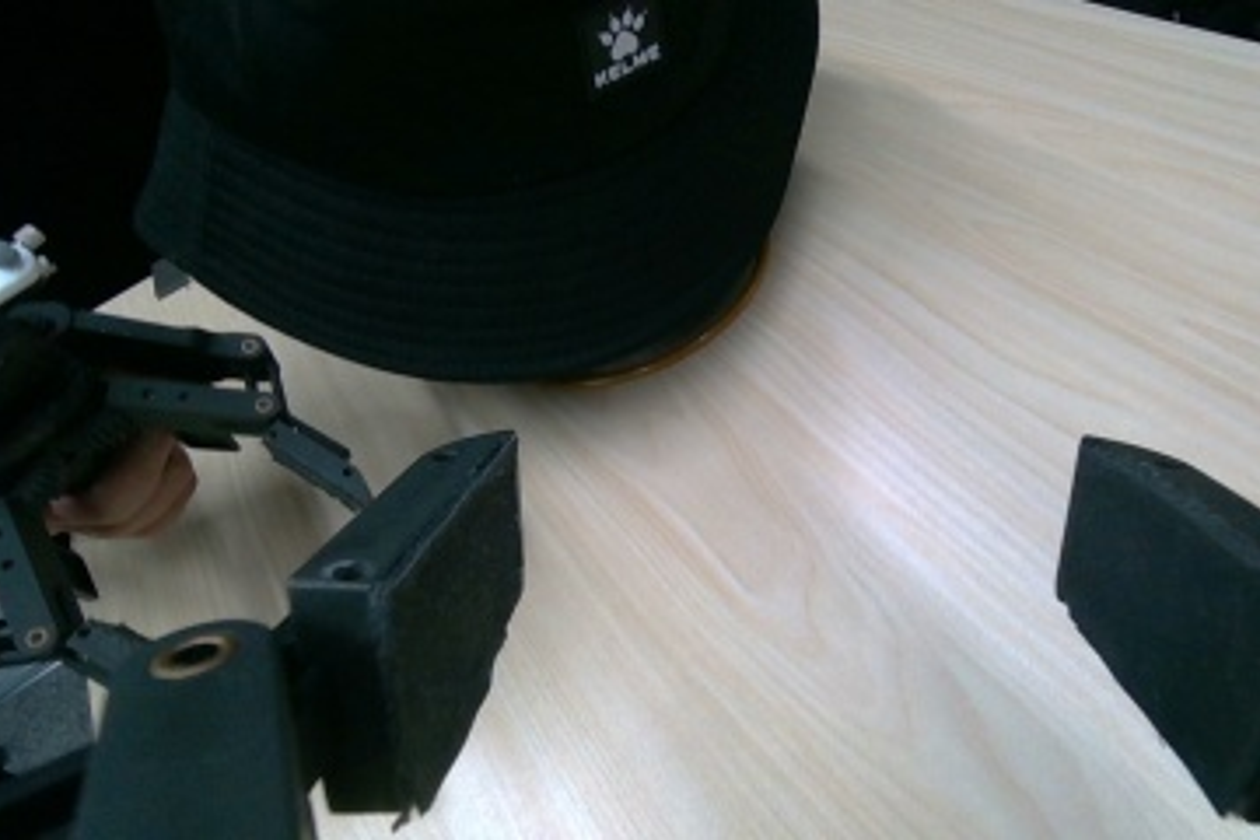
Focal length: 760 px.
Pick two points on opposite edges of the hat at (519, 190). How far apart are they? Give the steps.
Real size ≈ 24.3 cm
Opposite edges: (145, 190), (782, 190)
Size in the image = 782 - 145 = 637 px
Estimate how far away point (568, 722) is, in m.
0.256
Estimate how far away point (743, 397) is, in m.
0.319
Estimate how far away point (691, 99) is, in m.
0.271
